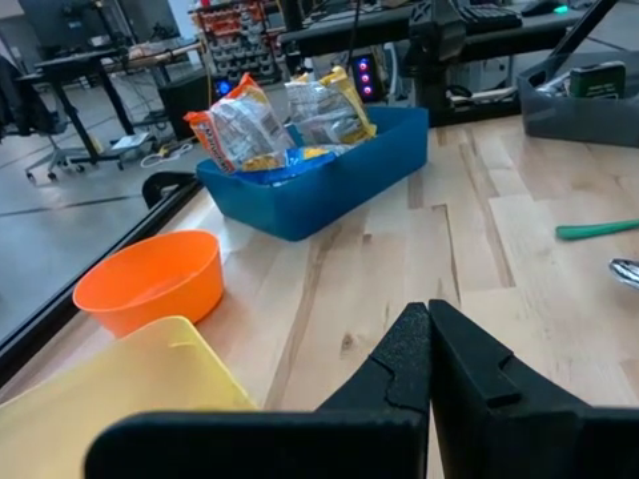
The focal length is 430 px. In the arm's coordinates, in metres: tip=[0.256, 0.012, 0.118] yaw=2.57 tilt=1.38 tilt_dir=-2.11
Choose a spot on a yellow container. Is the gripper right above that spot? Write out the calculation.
Yellow container: pixel (160, 371)
Spot straight below the gripper: below the picture
Error right in the picture ≈ -0.168 m
Error up in the picture ≈ 0.099 m
Picture right, in the arm's axes = (cos(yaw), sin(yaw)) = (cos(2.57), sin(2.57)) = (-0.841, 0.541)
Picture up, in the arm's axes = (-sin(yaw), cos(yaw)) = (-0.541, -0.841)
Move = error right * picture right + error up * picture up = -0.168 * (-0.841, 0.541) + 0.099 * (-0.541, -0.841) = (0.088, -0.174) m
Target = tip + move = (0.256, 0.012) + (0.088, -0.174) = (0.344, -0.162) m
Distance to move = sqrt(0.088^2 + (-0.174)^2) = 0.195 m
Lined up (within 0.02 m)? 0.195 >= 0.02, so no
